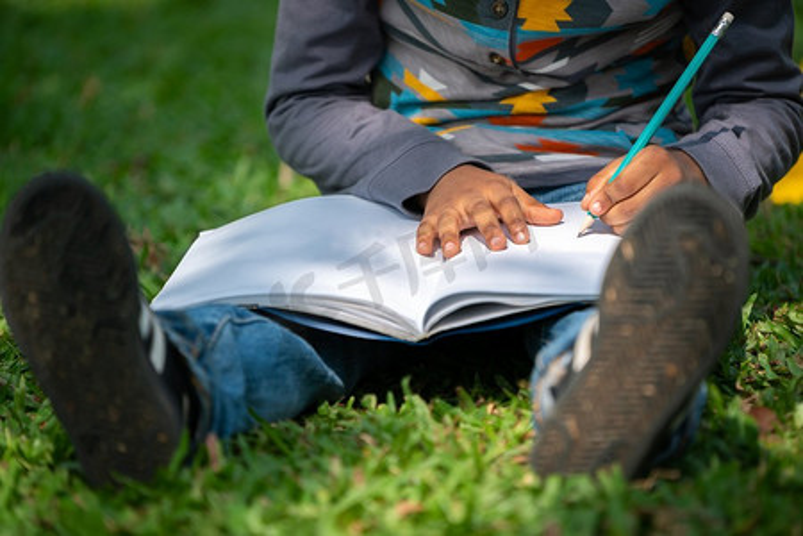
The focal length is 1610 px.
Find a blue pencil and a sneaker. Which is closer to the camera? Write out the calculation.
Blue pencil: at (668, 102), depth ~ 111.8 cm
Sneaker: at (650, 335), depth ~ 89.1 cm
Depths: 89.1 < 111.8
Closer: sneaker
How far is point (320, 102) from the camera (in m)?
1.262
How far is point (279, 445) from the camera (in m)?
1.017
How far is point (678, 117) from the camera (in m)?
1.255
